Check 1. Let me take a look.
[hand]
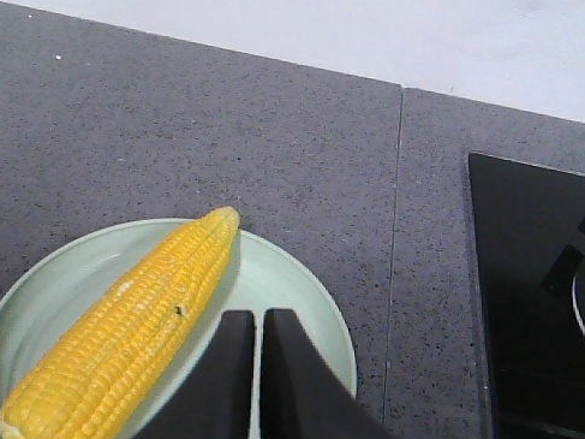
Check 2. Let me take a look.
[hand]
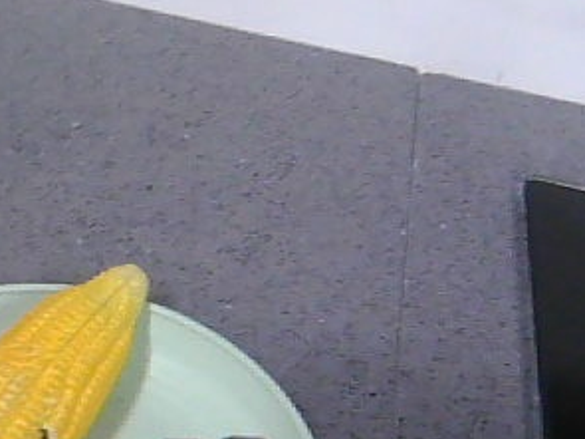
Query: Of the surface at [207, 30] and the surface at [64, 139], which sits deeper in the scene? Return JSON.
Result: {"result": "surface at [207, 30]"}
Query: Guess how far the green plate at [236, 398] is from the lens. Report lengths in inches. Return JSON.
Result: {"result_in": 14.4}
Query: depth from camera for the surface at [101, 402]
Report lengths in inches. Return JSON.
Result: {"result_in": 13.2}
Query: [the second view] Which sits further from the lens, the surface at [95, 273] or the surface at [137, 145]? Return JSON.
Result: {"result": "surface at [137, 145]"}
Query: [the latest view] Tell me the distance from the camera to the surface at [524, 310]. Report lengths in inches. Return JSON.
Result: {"result_in": 18.3}
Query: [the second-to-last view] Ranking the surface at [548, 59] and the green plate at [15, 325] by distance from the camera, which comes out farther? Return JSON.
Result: {"result": "surface at [548, 59]"}
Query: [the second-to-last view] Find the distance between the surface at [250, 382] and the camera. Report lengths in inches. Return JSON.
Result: {"result_in": 3.7}
